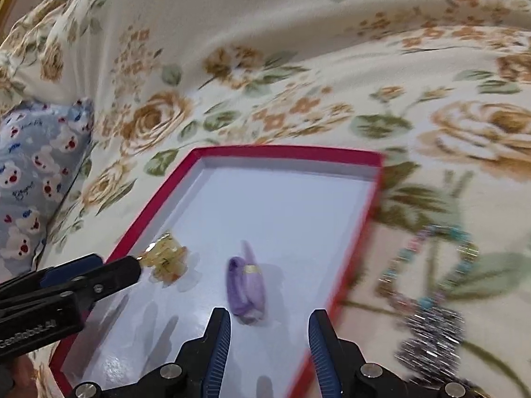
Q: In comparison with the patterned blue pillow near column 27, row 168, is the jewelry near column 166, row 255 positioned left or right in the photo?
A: right
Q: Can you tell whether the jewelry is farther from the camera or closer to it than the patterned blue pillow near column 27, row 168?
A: closer
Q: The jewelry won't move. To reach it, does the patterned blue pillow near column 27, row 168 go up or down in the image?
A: down
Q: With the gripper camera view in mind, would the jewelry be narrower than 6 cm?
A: yes
